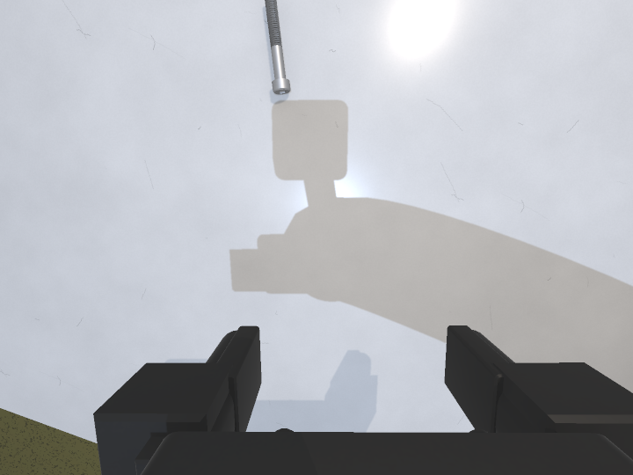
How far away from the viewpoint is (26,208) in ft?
0.565

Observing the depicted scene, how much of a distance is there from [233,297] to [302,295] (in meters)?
0.043

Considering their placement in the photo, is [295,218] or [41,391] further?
[41,391]

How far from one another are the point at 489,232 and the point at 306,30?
5.87 inches

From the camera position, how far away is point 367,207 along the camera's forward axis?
0.167 metres

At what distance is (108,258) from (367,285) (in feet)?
0.519

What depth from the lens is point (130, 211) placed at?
17.1cm

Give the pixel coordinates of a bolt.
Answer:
(276, 49)

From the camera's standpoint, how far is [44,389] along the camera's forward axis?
0.196 meters

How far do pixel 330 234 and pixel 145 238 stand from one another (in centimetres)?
11.0

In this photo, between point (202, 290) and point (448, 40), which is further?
point (202, 290)

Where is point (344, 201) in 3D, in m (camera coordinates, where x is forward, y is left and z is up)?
(0.167, -0.016, 0.020)

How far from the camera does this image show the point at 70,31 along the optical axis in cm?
15.3

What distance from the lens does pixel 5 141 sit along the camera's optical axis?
0.165 m

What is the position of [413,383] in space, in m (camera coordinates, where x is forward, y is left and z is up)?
(0.188, -0.063, -0.095)

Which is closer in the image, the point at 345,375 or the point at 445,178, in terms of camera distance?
the point at 445,178

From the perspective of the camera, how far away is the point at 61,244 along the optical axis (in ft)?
0.577

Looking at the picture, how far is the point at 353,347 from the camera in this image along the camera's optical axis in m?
0.184
